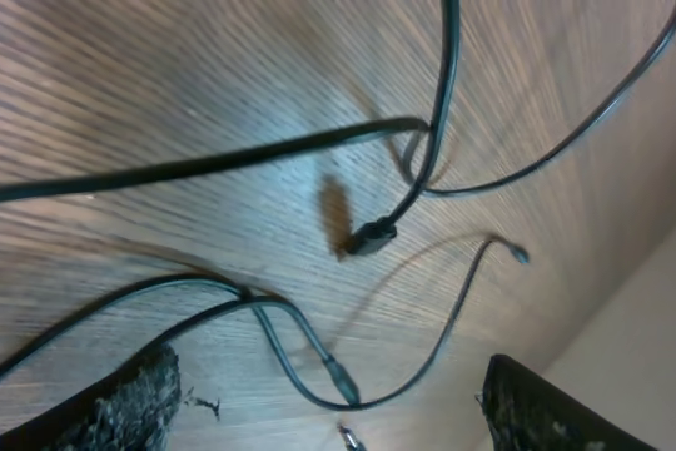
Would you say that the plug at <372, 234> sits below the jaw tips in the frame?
no
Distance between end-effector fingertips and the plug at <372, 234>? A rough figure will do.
8cm
